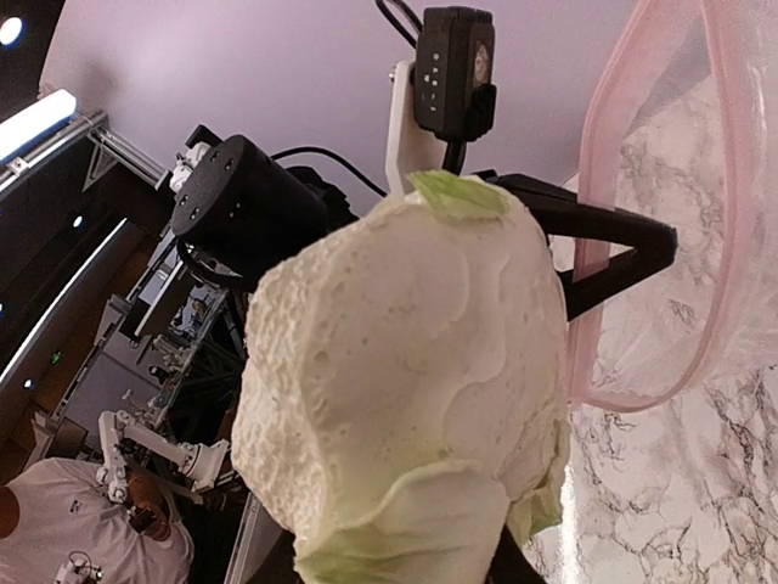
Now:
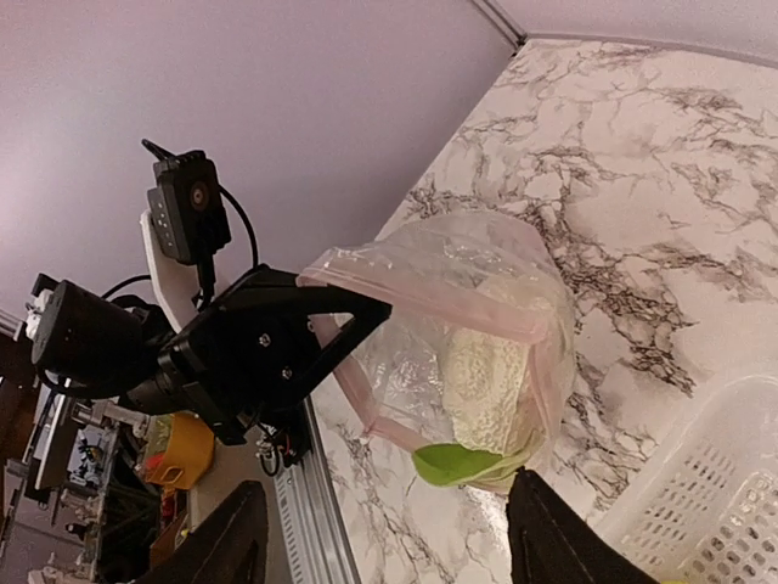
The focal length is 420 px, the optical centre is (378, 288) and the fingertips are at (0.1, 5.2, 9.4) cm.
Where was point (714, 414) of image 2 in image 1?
out of view
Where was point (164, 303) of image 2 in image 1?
[398, 181]
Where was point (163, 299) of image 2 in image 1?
[397, 176]
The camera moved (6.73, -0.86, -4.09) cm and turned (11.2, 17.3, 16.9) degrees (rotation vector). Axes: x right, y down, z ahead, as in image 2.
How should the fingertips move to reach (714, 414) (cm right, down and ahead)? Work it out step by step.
Same point in image 1: out of view, so can't triangulate
Estimated depth ≈ 15.0 cm
Right of the camera ≈ 16.1 cm
Down from the camera ≈ 6.0 cm
From the fingertips = (right, down, depth) - fingertips = (16.1, 6.0, 15.0) - (0.1, 5.2, 9.4) = (16.0, 0.8, 5.6) cm
Between the fingers? no
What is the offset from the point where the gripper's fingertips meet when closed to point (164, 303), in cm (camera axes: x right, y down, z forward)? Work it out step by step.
Same point in image 1: (398, 181)
Lens distortion: too large to triangulate
Estimated depth ≈ 20.2 cm
Right of the camera ≈ -11.3 cm
Down from the camera ≈ 0.8 cm
From the fingertips = (right, down, depth) - fingertips = (-11.3, 0.8, 20.2) - (0.1, 5.2, 9.4) = (-11.4, -4.4, 10.8) cm
Between the fingers? no
